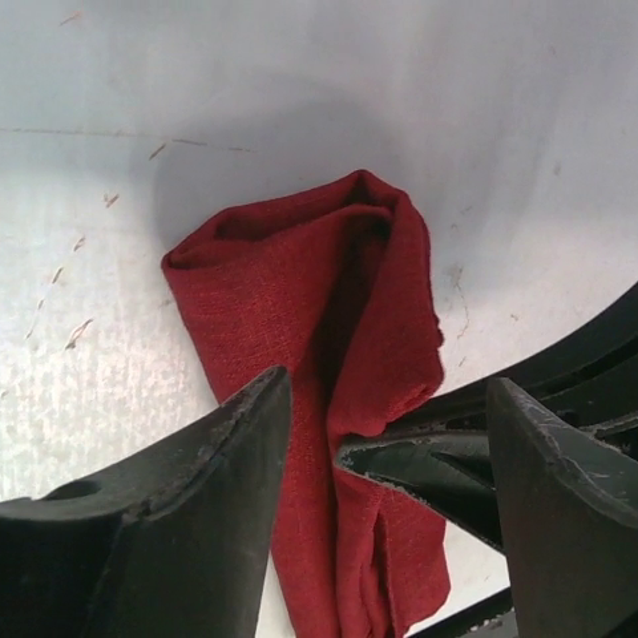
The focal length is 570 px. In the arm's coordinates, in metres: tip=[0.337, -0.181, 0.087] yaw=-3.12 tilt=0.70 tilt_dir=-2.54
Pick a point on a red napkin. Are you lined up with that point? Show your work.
Red napkin: pixel (295, 275)
Going straight down, the gripper lands at: (295, 309)
Error right in the picture: about 0.002 m
Error up in the picture: about 0.011 m
Picture right, in the arm's axes = (cos(yaw), sin(yaw)) = (cos(-3.12), sin(-3.12)) = (-1.000, -0.022)
Picture up, in the arm's axes = (-sin(yaw), cos(yaw)) = (0.022, -1.000)
Move = error right * picture right + error up * picture up = 0.002 * (-1.000, -0.022) + 0.011 * (0.022, -1.000) = (-0.002, -0.011) m
Target = tip + move = (0.337, -0.181) + (-0.002, -0.011) = (0.335, -0.192) m
Distance to move = sqrt((-0.002)^2 + (-0.011)^2) = 0.011 m
Lined up (within 0.02 m)? 0.011 < 0.02, so yes
